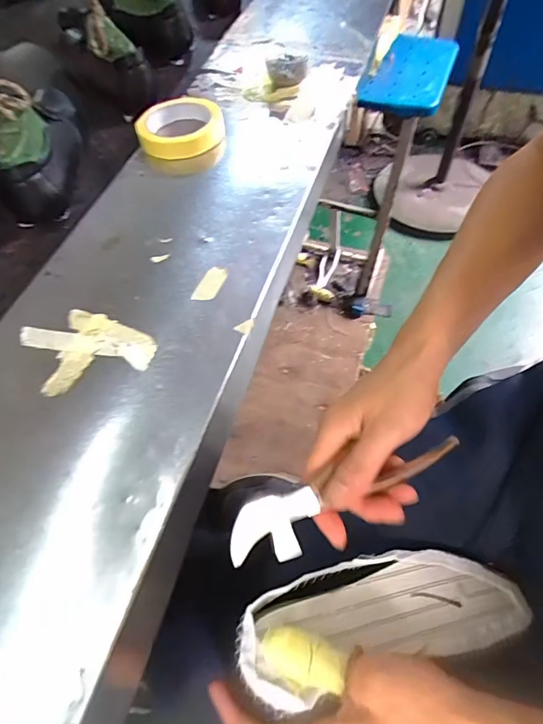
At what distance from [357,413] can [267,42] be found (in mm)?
681

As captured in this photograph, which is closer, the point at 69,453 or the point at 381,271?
the point at 69,453

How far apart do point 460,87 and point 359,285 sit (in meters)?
0.775

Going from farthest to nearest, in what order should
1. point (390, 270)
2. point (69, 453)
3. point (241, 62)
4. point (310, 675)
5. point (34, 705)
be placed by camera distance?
point (390, 270) → point (241, 62) → point (69, 453) → point (310, 675) → point (34, 705)

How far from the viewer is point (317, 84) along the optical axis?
2.060 ft

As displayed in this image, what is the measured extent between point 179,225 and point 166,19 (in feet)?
1.680

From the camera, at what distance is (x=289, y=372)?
109.0 cm

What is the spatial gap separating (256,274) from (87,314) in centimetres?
15.9

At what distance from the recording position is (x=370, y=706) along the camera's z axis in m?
0.266

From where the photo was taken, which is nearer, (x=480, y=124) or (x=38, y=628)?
(x=38, y=628)

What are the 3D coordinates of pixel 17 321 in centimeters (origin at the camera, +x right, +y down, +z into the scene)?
(-23.2, -3.7, 40.9)

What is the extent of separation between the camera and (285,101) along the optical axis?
23.77 inches

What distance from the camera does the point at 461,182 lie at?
163.1cm

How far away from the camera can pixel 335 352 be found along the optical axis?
1.111 metres

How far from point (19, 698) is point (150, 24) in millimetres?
919

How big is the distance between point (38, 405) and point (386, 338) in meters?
1.099

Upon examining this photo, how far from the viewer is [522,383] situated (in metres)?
0.431

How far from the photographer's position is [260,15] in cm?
81.5

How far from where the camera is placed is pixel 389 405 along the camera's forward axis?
0.316 m

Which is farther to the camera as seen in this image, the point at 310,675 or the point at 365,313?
the point at 365,313

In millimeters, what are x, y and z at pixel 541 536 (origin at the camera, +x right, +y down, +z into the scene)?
(232, 150, 384)

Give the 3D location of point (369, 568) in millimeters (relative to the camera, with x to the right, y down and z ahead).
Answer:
(78, 164, 355)

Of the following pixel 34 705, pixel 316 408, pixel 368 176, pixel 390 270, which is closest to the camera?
pixel 34 705
